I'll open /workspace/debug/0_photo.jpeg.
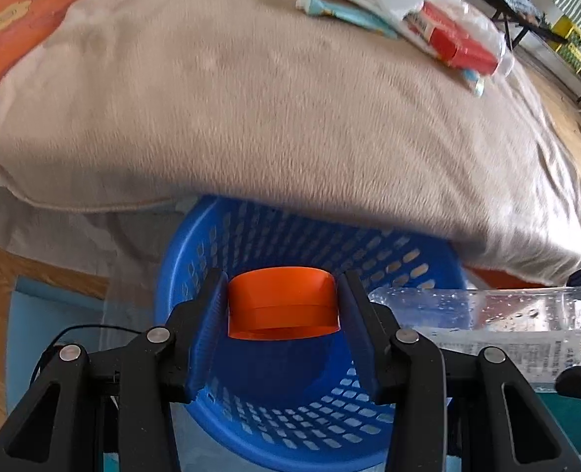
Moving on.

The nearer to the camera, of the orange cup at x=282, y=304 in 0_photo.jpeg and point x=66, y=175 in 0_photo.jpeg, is the orange cup at x=282, y=304 in 0_photo.jpeg.
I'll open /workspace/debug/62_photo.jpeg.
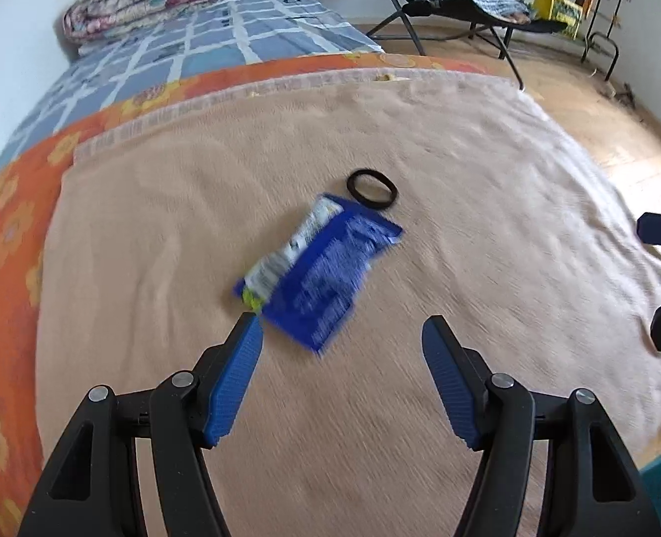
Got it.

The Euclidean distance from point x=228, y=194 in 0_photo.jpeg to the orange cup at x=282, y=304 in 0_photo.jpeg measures 3 in.
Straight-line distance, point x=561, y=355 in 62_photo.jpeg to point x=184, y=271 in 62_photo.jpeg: 11 in.
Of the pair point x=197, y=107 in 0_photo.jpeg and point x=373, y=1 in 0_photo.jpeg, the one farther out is point x=373, y=1 in 0_photo.jpeg.
